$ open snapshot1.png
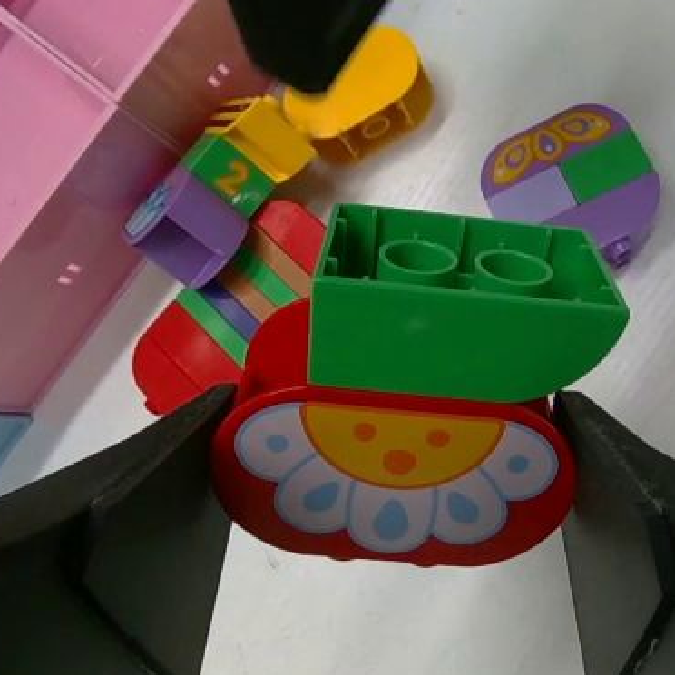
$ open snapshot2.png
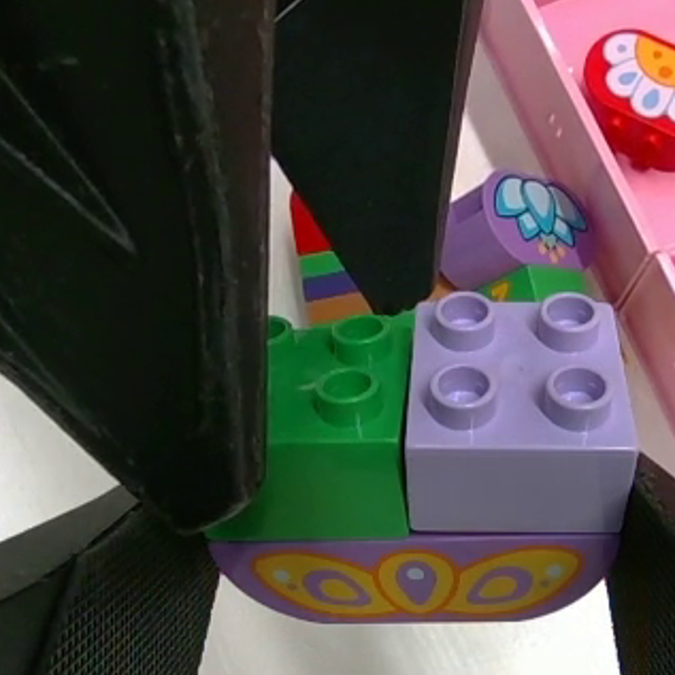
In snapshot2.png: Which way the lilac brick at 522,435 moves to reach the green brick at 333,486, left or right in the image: left.
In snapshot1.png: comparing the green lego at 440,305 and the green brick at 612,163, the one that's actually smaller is the green brick.
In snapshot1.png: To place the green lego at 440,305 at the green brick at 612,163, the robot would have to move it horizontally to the right in the image.
